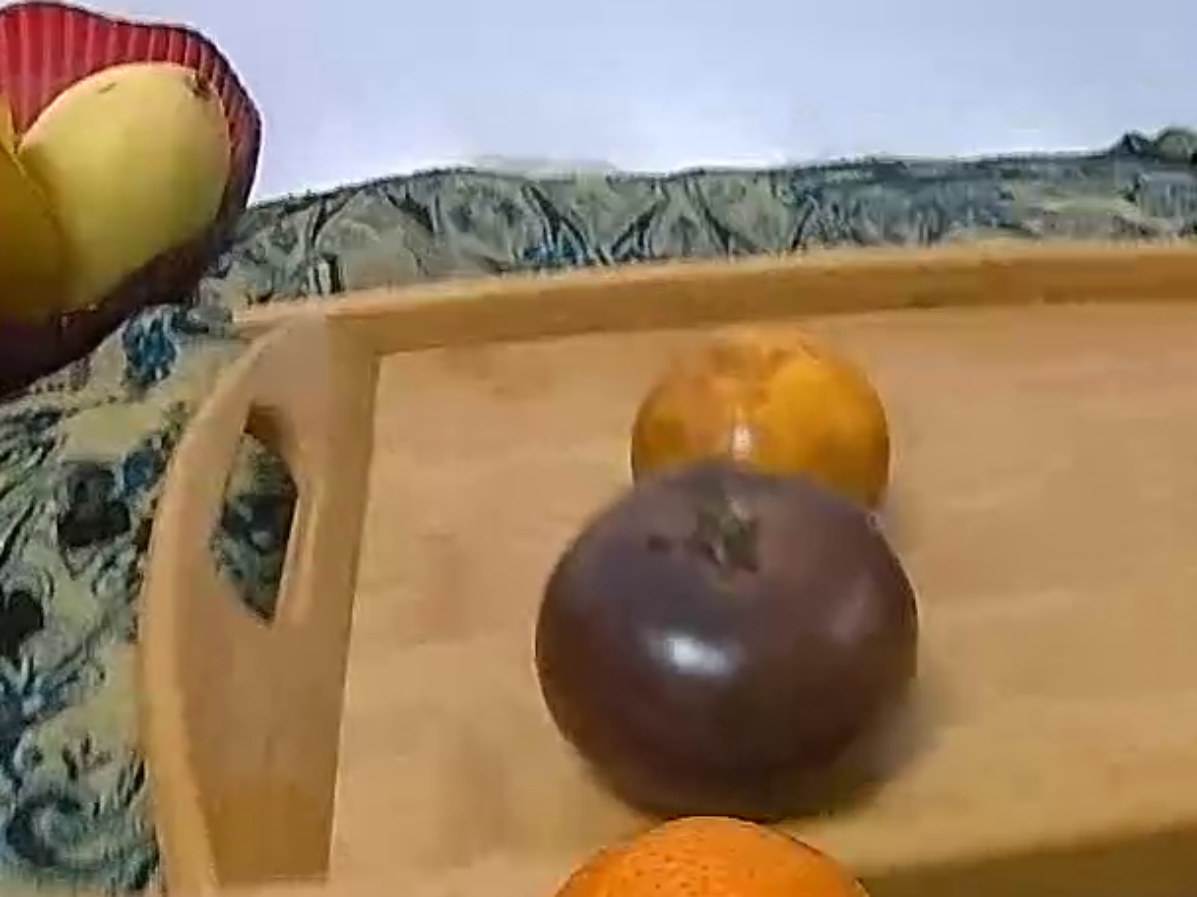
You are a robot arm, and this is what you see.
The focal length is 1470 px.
Of the two, the red bowl at <34, 46> and the wooden tray at <1182, 685>, the one nearest the camera is the wooden tray.
The distance between the lens and the dark purple fruit at <723, 632> is 23.2 centimeters.
Measured in 3D, the distance from the red bowl at <34, 46> to the dark purple fruit at <723, 632> is 52.0 centimeters.
To fit around the dark purple fruit at <723, 632>, the fingers should spread 5.8 centimeters.
